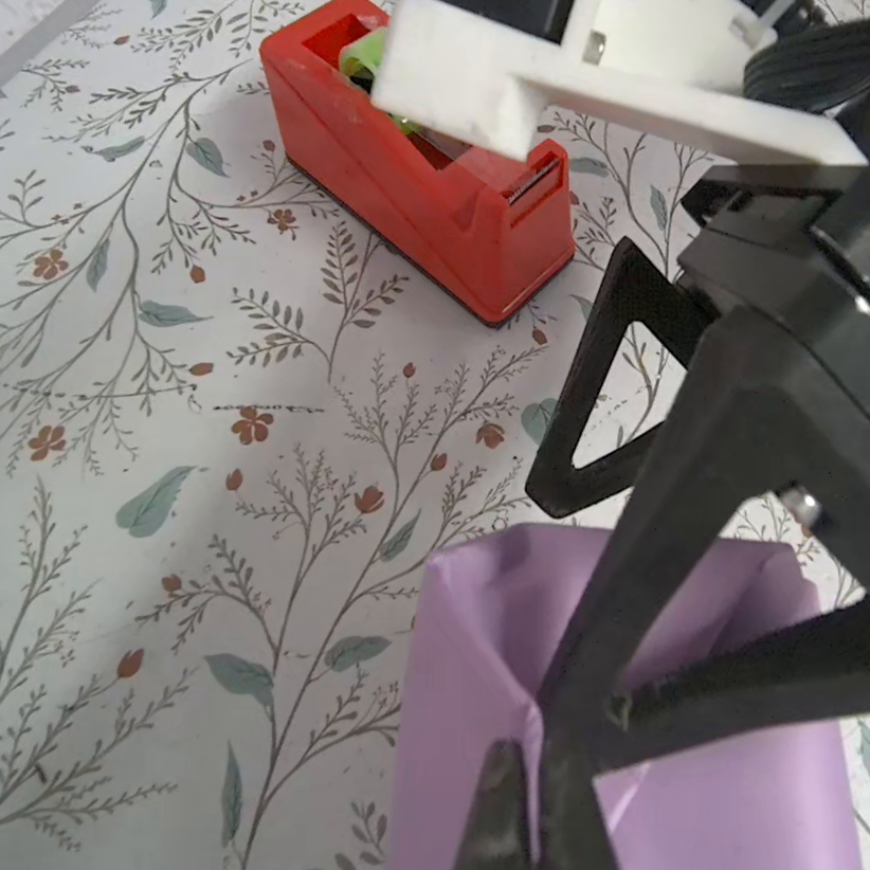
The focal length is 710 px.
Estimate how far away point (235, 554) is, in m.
0.28
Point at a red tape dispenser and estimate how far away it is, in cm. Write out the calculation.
Location: (470, 209)
Opposite edges: (278, 32), (562, 267)
Apparent span = sqrt((562 - 278)^2 + (267 - 32)^2) = 369 px
Actual span: about 16.0 cm
Depth = focal length * actual span / apparent span = 710 * 16.0 / 369 = 30.8 cm
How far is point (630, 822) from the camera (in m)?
0.13
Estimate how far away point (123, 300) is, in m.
0.33
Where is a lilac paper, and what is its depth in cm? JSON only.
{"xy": [731, 821], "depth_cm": 13.0}
